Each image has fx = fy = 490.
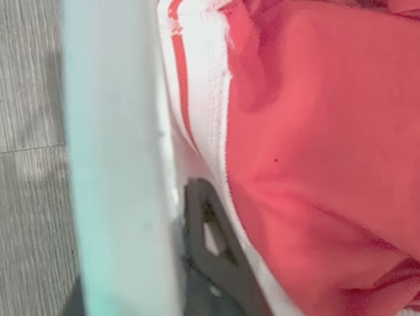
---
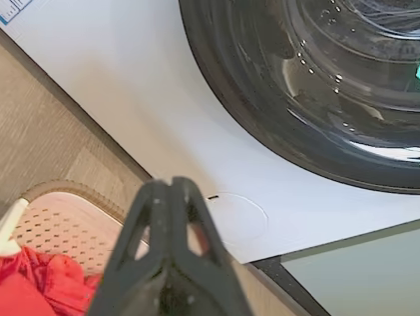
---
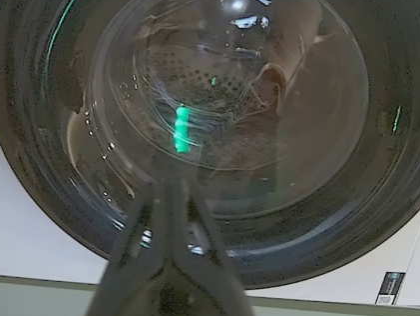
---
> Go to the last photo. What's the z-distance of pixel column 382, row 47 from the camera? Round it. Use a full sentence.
Looking through the camera, pixel column 382, row 47 is about 45 cm away.
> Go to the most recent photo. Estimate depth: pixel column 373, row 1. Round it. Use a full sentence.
Pixel column 373, row 1 appears at a camera distance of 42 cm.
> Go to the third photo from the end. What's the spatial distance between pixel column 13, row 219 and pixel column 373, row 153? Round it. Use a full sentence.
Measured point to point, pixel column 13, row 219 and pixel column 373, row 153 are 19 cm apart.
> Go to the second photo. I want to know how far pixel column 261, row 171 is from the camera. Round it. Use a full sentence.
Pixel column 261, row 171 lies at roughly 68 cm from the camera.
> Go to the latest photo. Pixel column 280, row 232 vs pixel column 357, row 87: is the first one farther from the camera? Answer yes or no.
Yes.
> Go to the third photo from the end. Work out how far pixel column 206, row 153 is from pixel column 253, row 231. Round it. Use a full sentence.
In the real scene, pixel column 206, row 153 and pixel column 253, row 231 are separated by 3 cm, point to point.
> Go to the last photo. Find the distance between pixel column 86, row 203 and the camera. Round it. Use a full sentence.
From the lens, pixel column 86, row 203 is about 57 cm away.
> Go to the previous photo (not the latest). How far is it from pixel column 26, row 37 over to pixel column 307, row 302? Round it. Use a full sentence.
Pixel column 26, row 37 and pixel column 307, row 302 are 68 cm apart.
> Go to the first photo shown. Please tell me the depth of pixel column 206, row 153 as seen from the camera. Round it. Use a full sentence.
The range from the camera to pixel column 206, row 153 is 15 cm.
